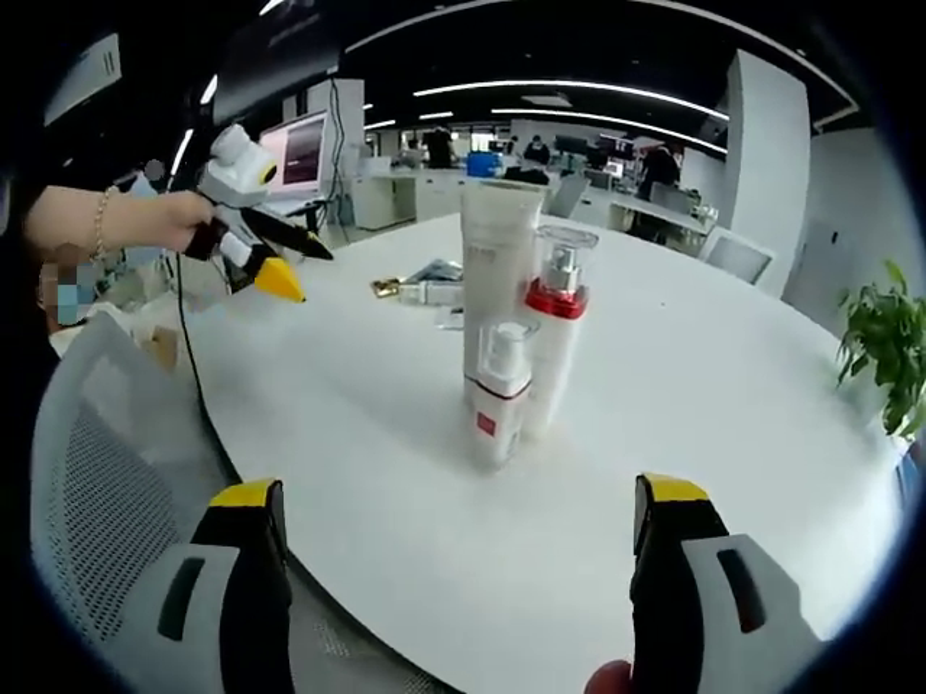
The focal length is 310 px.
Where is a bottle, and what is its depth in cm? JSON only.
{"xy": [502, 375], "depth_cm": 17.3}
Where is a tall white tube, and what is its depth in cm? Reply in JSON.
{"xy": [499, 208], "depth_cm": 18.0}
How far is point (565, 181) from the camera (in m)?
1.981
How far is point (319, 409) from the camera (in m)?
0.272
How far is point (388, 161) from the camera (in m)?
3.316
